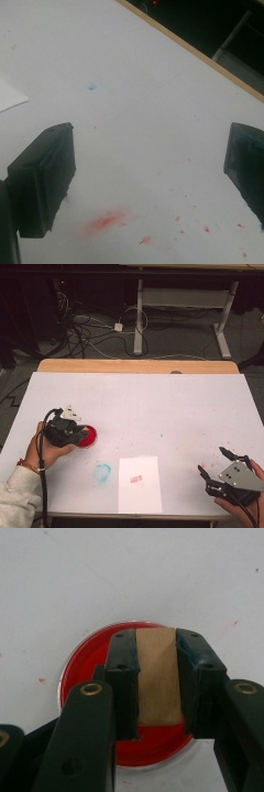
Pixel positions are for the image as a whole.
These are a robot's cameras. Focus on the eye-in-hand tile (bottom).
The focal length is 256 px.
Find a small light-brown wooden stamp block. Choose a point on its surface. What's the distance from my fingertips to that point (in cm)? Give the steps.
Where the fingertips would meet: pixel (153, 656), depth ~ 10.8 cm
Small light-brown wooden stamp block: pixel (157, 672), depth ~ 9.9 cm
Forward = object depth - fingertip depth = 9.9 - 10.8 = -0.9 cm
Right of the fingertips ~ 0.1 cm
Down from the fingertips ~ 0.7 cm
Distance = sqrt(forward**2 + right**2 + down**2) = sqrt((-0.9)**2 + 0.1**2 + 0.7**2) = 1.1 cm
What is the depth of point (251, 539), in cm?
17.7
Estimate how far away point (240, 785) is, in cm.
6.9
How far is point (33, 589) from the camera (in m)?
0.171
